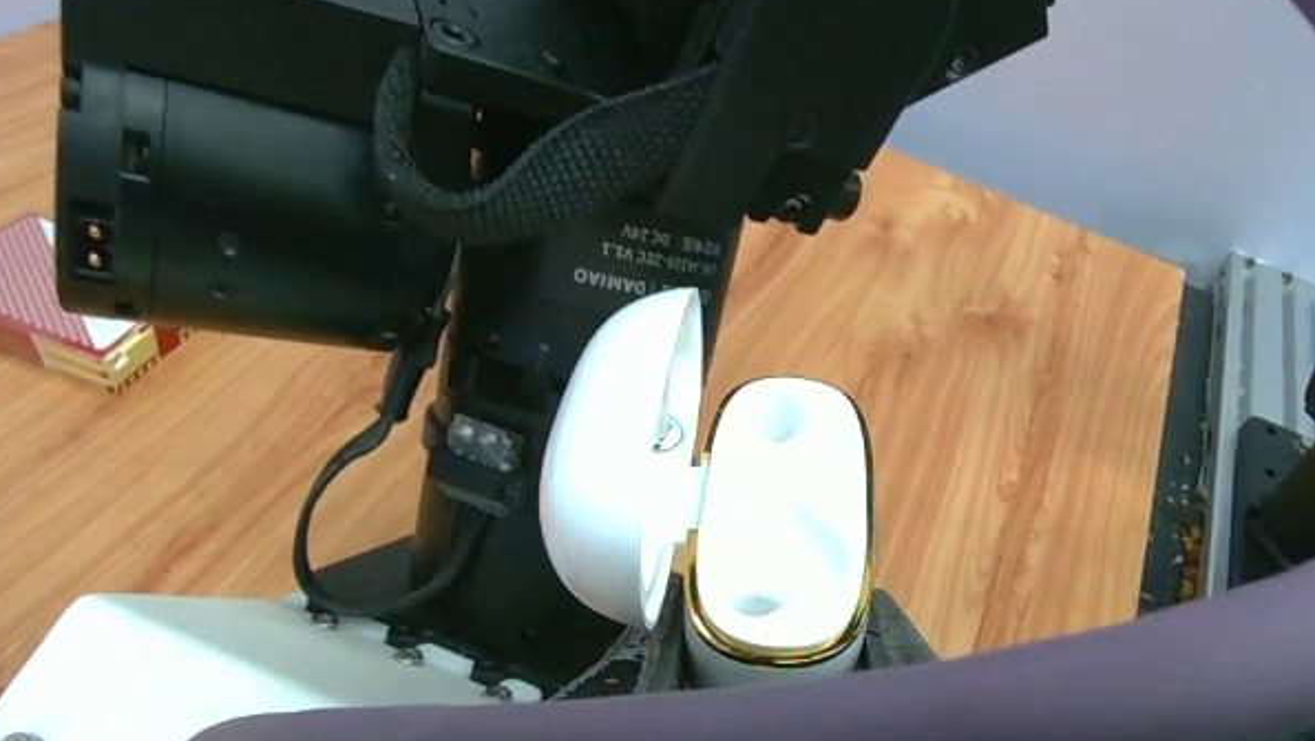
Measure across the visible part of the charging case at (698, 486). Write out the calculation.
Physical size ≈ 4.3 cm
Endpoints: (564, 396), (870, 602)
Size in pixels = sqrt((870 - 564)^2 + (602 - 396)^2) = 369 px
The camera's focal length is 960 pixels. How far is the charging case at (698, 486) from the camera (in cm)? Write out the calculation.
Depth = focal length * physical size / size in pixels = 960 * 4.3 / 369 = 11.2 cm
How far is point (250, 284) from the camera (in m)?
0.155
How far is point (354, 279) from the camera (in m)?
0.161
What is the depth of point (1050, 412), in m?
0.538
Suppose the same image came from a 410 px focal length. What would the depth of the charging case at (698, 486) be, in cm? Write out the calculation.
Depth = focal length * physical size / size in pixels = 410 * 4.3 / 369 = 4.8 cm
